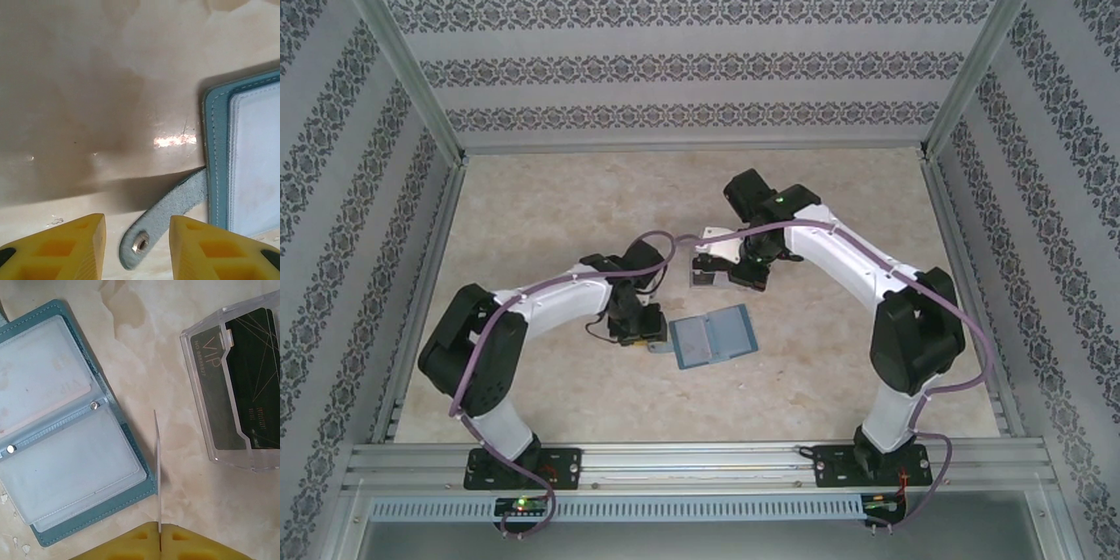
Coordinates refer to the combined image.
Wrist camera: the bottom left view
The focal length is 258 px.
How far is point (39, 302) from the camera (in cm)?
18.2
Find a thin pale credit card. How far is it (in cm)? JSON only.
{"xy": [158, 470], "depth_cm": 20.8}
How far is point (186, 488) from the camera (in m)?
0.21
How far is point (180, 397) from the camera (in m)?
0.20
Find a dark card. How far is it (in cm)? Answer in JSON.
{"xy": [261, 378], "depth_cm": 15.9}
